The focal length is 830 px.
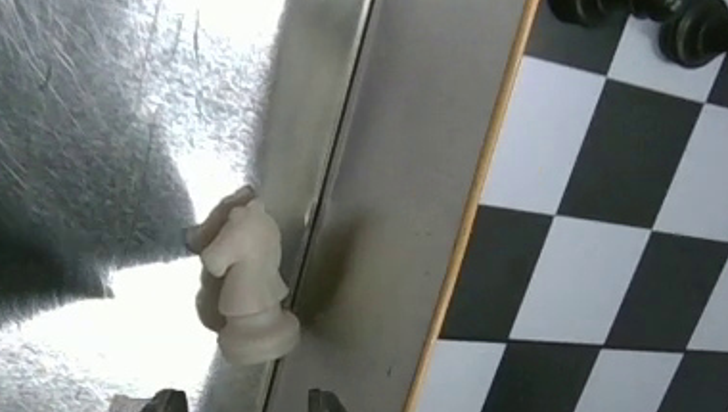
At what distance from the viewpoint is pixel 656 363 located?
0.752 feet

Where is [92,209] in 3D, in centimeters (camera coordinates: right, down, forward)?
(-5.2, 0.1, 15.6)

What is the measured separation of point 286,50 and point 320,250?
0.04 meters

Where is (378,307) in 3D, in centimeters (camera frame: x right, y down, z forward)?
(0.2, 2.0, 15.9)

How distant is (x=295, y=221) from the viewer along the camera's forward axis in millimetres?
177

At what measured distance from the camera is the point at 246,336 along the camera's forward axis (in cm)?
17.0

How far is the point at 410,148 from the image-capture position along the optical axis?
15.4 cm

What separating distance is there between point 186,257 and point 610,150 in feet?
0.32

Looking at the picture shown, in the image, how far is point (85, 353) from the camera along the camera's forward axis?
0.541ft

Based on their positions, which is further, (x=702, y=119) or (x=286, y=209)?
(x=702, y=119)

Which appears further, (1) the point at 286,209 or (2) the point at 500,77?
(1) the point at 286,209

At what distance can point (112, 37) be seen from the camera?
0.15 metres

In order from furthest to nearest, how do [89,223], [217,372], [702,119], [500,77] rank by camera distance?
1. [702,119]
2. [217,372]
3. [89,223]
4. [500,77]

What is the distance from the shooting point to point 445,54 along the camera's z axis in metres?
0.15

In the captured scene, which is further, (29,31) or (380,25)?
(380,25)

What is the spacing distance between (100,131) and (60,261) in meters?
0.03

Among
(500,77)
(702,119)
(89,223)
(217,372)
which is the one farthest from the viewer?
(702,119)

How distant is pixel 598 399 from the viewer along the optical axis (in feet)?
0.73

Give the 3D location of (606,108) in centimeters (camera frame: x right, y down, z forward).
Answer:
(5.2, -2.1, 18.9)

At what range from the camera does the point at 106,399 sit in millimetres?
170

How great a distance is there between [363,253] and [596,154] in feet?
0.20

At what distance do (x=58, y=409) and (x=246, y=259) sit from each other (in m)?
0.05

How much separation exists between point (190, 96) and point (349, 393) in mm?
66
